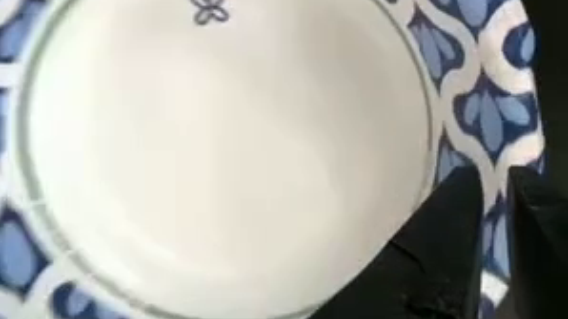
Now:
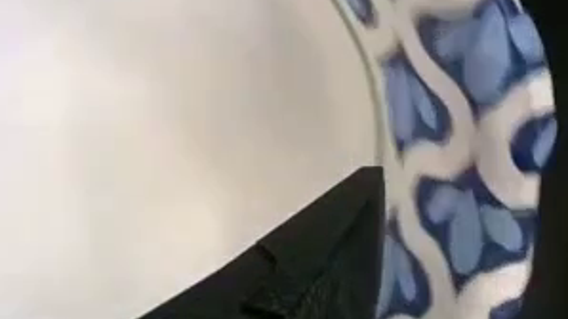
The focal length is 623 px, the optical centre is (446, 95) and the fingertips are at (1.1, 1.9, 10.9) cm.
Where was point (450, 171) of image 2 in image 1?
[470, 84]
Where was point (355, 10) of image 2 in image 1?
out of view
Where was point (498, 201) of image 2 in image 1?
[505, 92]
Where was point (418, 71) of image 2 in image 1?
[432, 21]
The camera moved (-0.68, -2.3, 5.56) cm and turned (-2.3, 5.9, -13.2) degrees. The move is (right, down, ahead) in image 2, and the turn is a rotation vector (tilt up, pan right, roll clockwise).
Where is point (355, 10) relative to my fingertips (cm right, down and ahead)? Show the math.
Match in image 1: out of view, so can't triangulate
Estimated depth ≈ 13.5 cm
Right of the camera = (x - centre x) × depth / focal length = (355 - 446) × 13.5 / 623 = -2.0 cm
Down from the camera = (y - centre y) × depth / focal length = (10 - 95) × 13.5 / 623 = -1.8 cm
Offset = (right, down, depth) - fingertips = (-2.0, -1.8, 13.5) - (1.1, 1.9, 10.9) = (-3.1, -3.7, 2.6) cm
Is that point where the fingertips would close? no
